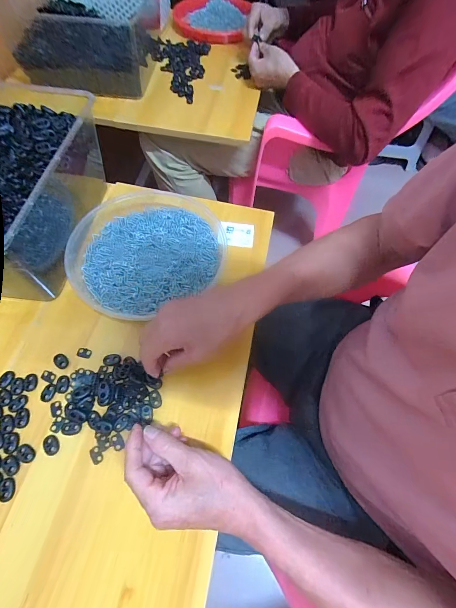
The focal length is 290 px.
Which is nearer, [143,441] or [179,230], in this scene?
[143,441]

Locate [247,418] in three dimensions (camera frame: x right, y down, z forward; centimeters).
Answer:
(3.6, 21.3, 54.5)

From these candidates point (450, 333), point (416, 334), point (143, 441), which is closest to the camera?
point (450, 333)

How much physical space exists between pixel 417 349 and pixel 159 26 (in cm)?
100.1

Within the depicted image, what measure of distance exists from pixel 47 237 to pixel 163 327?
25.3 cm

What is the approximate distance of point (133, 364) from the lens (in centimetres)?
37.3

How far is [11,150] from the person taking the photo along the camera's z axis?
1.390ft

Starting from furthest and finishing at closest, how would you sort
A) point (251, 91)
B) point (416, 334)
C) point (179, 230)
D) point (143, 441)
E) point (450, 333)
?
1. point (251, 91)
2. point (179, 230)
3. point (143, 441)
4. point (416, 334)
5. point (450, 333)

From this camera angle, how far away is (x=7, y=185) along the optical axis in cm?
42.7

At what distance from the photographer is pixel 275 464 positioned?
413 mm

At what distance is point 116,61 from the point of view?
2.008 feet

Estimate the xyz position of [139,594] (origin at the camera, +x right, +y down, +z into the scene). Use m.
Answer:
(-0.089, 0.293, 0.298)

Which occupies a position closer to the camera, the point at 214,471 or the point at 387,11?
the point at 214,471

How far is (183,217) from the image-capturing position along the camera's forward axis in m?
0.478

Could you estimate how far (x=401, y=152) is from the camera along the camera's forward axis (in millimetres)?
1311

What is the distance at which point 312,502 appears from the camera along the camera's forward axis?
374 millimetres

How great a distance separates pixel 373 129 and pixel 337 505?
2.088ft

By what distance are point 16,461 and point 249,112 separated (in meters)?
0.857

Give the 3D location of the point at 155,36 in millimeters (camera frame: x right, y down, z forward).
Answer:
(-192, -713, 774)

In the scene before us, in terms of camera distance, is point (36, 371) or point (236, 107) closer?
point (36, 371)

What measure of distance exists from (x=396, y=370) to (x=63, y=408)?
0.376m

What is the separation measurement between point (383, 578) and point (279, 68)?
883 millimetres

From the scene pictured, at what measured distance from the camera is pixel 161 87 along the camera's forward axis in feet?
2.265
